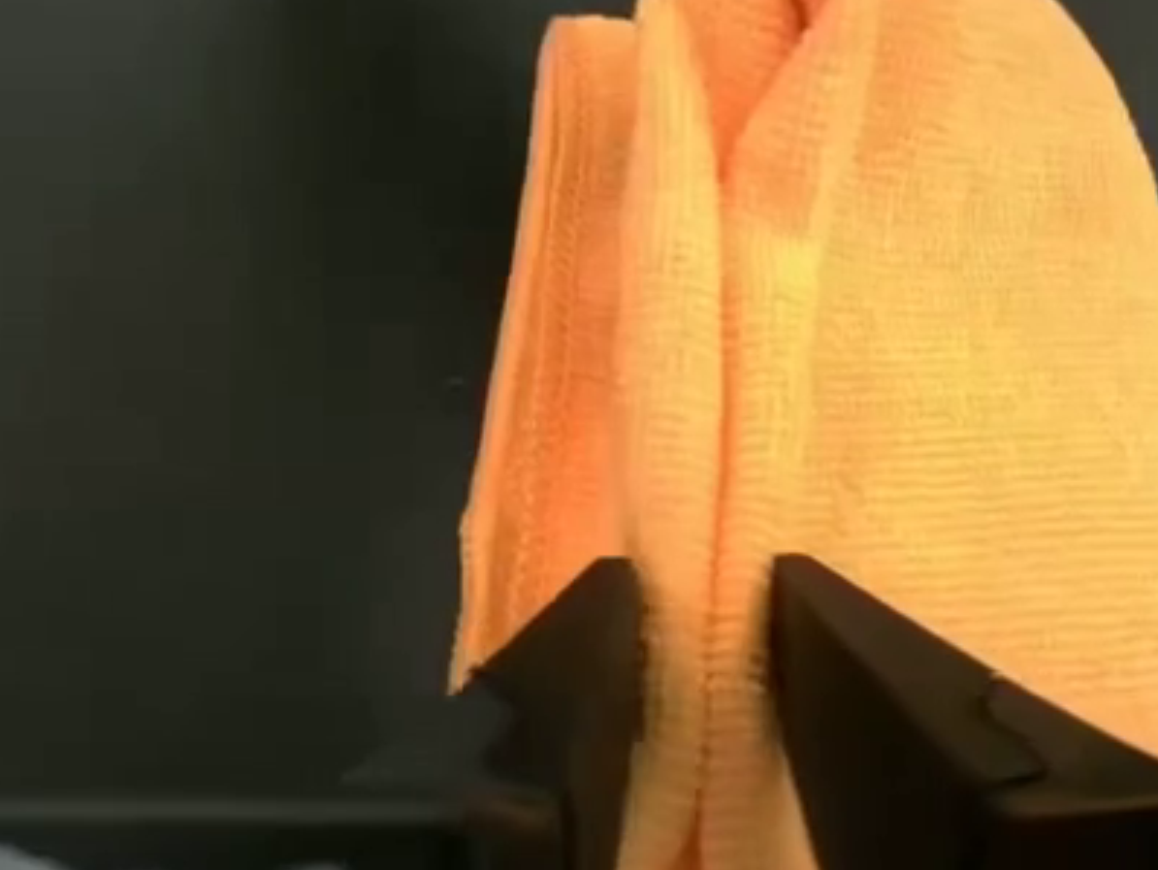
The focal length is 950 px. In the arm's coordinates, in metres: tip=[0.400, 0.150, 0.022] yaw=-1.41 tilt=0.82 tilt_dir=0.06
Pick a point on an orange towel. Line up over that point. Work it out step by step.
Orange towel: pixel (696, 533)
Going straight down, the gripper lands at: (697, 591)
Offset right in the picture ≈ -0.001 m
Offset up in the picture ≈ 0.004 m
Picture right, in the arm's axes = (cos(yaw), sin(yaw)) = (cos(-1.41), sin(-1.41)) = (0.160, -0.987)
Picture up, in the arm's axes = (-sin(yaw), cos(yaw)) = (0.987, 0.160)
Move = offset right × picture right + offset up × picture up = -0.001 × (0.160, -0.987) + 0.004 × (0.987, 0.160) = (0.004, 0.002) m
Goal = tip + move = (0.400, 0.150) + (0.004, 0.002) = (0.404, 0.152) m
Length of the move = √(0.004² + 0.002²) = 0.004 m
Already lined up (within 0.02 m)? 0.004 < 0.02, so yes
